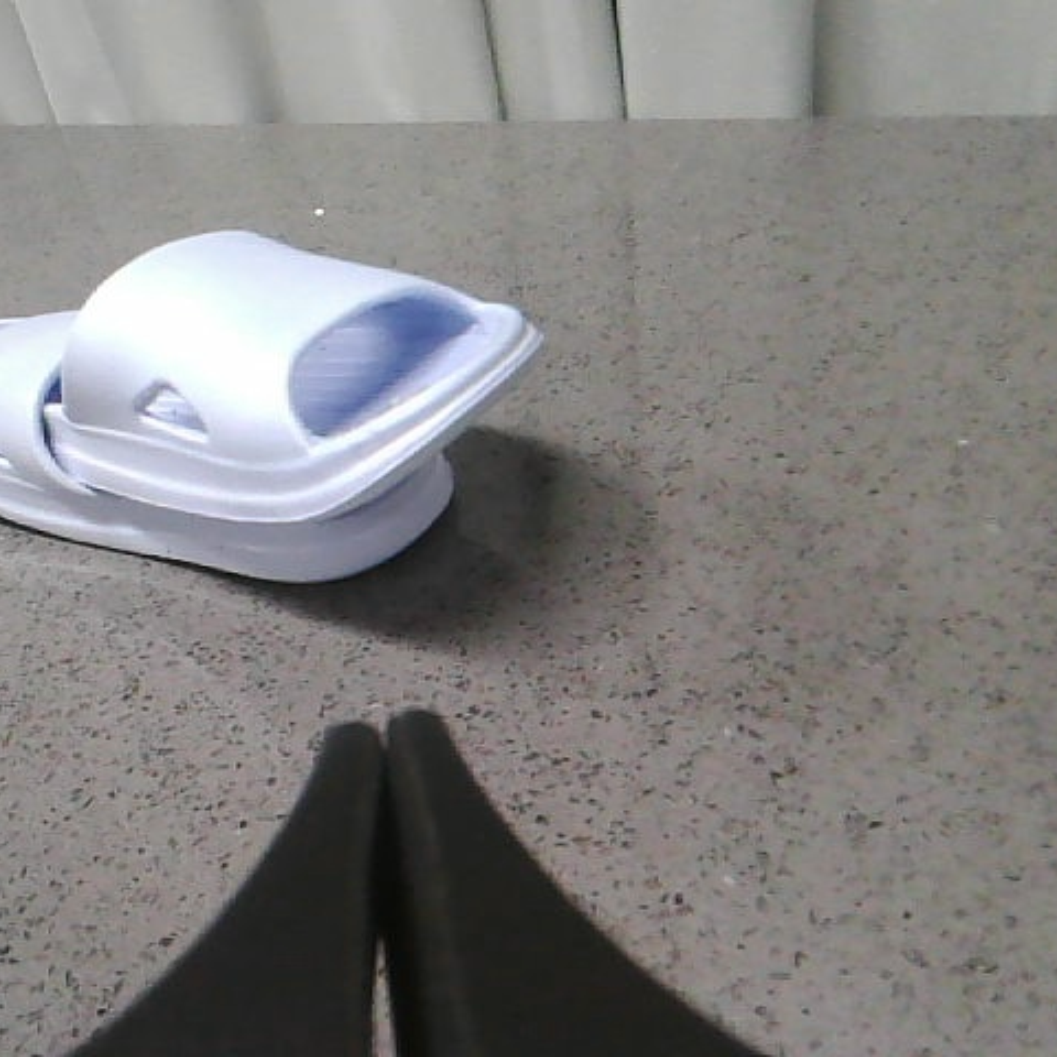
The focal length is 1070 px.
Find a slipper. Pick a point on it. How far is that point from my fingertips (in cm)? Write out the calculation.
Where the fingertips would meet: at (393, 798), depth ≈ 11.7 cm
Slipper: at (243, 408), depth ≈ 27.2 cm
Forward = object depth - fingertip depth = 27.2 - 11.7 = 15.5 cm
Right of the fingertips ≈ -3.7 cm
Down from the fingertips ≈ -5.6 cm
Straight-line distance = √(forward² + right² + down²) = √(15.5² + (-3.7)² + (-5.6)²) = 16.9 cm
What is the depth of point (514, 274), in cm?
47.4
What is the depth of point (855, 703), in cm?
26.3
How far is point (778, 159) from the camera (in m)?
0.510
